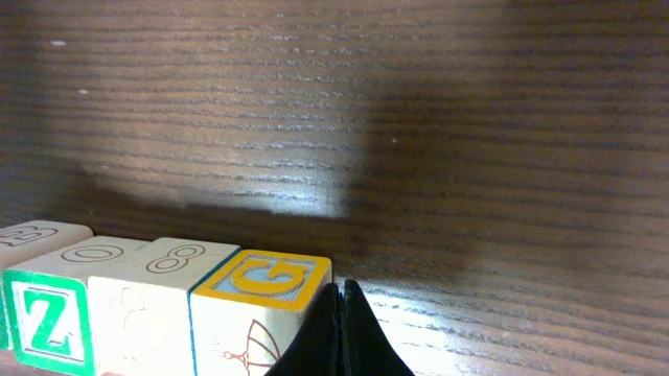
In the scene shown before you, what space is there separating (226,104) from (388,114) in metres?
0.051

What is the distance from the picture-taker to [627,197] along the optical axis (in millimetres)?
87

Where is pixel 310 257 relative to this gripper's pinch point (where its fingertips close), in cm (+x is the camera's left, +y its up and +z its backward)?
(0.6, 1.3, -0.9)

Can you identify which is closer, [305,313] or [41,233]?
[305,313]

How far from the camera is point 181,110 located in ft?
0.358

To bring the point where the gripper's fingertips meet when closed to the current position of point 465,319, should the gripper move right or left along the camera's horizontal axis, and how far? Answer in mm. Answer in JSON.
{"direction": "right", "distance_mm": 41}

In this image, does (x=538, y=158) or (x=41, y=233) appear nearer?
(x=538, y=158)

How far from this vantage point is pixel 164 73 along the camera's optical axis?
0.108 meters

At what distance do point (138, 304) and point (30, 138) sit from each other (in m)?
0.086

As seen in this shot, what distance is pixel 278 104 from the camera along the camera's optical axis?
10.3cm

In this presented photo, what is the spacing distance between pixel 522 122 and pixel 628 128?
0.082 feet

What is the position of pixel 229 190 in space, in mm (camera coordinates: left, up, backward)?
(33, -1, -111)

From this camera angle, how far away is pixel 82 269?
9.4cm

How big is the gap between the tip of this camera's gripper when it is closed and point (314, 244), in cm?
2.1

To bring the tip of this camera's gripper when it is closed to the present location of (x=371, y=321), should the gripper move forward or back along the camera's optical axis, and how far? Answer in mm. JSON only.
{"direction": "back", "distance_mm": 25}

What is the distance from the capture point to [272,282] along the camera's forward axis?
89mm

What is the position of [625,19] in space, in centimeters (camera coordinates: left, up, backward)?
(-7.1, 4.0, -8.1)

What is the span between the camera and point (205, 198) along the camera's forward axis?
0.370 ft

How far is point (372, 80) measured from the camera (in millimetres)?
96

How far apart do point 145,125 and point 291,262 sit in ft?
0.221

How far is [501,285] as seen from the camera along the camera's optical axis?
0.098 meters

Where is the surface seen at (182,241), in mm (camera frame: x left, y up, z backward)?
(50, -18, -113)

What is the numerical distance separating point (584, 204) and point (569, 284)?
2.3 cm

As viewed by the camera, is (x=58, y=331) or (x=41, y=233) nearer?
(x=58, y=331)

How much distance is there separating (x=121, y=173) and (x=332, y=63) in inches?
3.26
